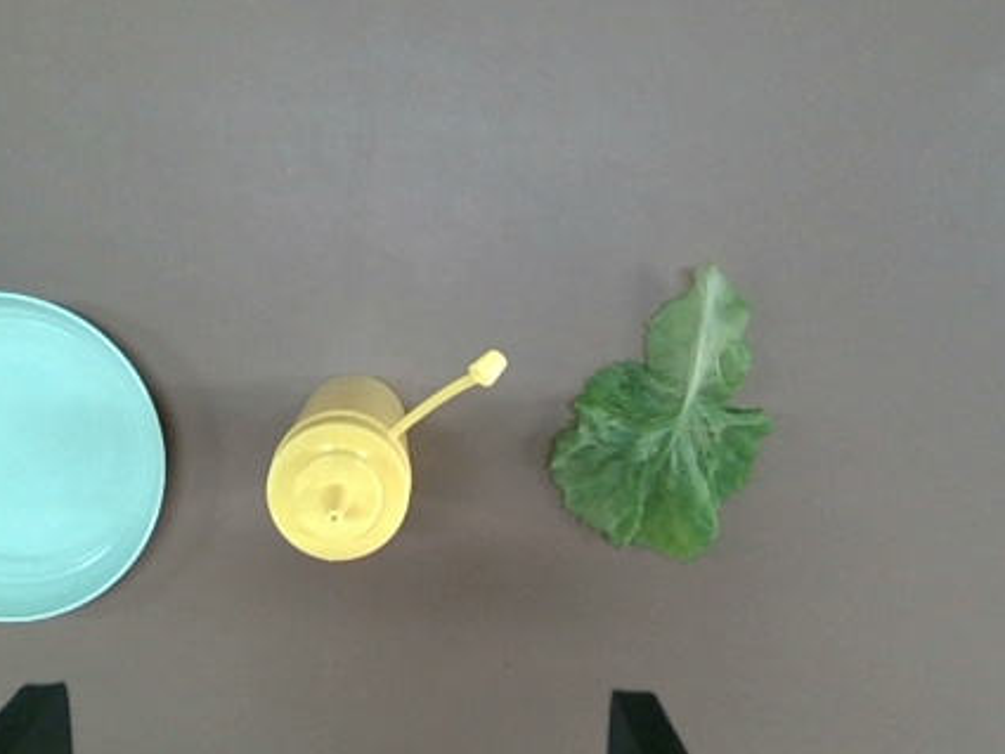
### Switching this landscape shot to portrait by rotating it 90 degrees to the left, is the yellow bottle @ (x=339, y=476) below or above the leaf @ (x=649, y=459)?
below

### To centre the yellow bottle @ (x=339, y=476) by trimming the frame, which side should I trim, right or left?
right

